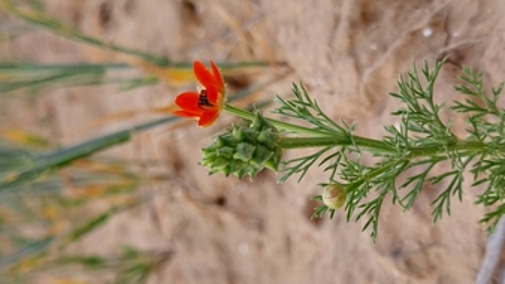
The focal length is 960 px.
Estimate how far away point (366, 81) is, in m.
0.42
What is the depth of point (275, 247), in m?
0.53
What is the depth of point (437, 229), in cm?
41.5
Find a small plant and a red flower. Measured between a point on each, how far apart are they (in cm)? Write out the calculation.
Small plant: at (401, 151), depth ≈ 29.3 cm
Red flower: at (203, 97), depth ≈ 27.5 cm
Gap across the image ≈ 6.1 cm
Depth gap = 29.3 - 27.5 = 1.8 cm
Straight-line distance = √(gap across the image² + depth gap²) = √(6.1² + 1.8²) = 6.4 cm
